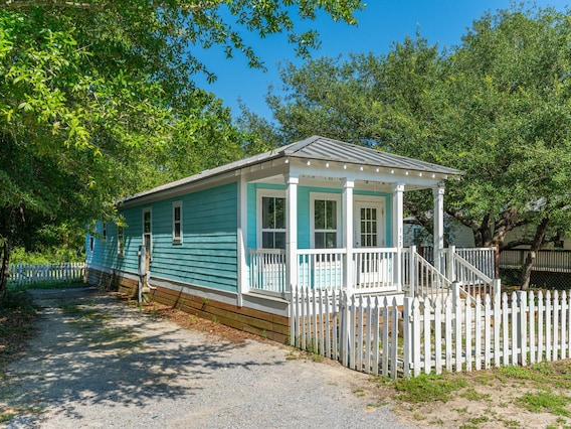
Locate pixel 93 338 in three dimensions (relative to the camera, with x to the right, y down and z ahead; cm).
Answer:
(-364, 236, 861)

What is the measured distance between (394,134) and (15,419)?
1291 cm

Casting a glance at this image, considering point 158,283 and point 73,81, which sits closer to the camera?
point 73,81

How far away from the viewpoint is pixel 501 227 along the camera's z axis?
13.8 m

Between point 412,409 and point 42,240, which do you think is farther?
point 42,240

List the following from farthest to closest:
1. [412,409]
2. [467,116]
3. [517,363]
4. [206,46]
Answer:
1. [467,116]
2. [206,46]
3. [517,363]
4. [412,409]

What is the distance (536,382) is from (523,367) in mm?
627

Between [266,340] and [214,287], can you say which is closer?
[266,340]

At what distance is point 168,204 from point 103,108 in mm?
8422

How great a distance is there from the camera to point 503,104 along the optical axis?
470 inches

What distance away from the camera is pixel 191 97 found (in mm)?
7333

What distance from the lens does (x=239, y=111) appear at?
24.5 metres

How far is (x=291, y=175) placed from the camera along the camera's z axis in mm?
7852

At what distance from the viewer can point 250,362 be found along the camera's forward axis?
6.69m

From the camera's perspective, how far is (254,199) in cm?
972

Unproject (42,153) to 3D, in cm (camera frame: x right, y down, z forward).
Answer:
(-296, -74, 555)

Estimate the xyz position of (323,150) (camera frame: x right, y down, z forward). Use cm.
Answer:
(73, -124, 865)

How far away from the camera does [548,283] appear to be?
15836 mm

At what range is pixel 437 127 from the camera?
1313 cm

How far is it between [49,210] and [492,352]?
276 inches

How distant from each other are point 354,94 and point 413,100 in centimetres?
232

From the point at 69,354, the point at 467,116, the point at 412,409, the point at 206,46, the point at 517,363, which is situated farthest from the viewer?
the point at 467,116

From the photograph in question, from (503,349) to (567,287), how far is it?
37.7ft
